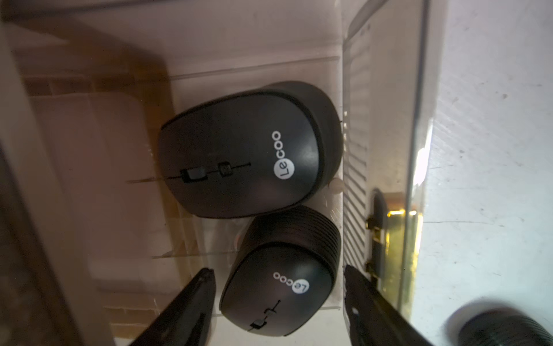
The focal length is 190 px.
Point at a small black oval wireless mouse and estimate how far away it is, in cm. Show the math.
Location: (250, 150)
Edge pixels: (236, 94), (267, 212)
Apparent size = √((267 − 236)² + (212 − 94)²) = 122 px
Real size ≈ 5.4 cm
Depth = focal length × real size / apparent size = 190 × 5.4 / 122 = 8.4 cm
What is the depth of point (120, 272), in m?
0.167
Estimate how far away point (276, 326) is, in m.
0.115
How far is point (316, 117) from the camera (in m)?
0.088
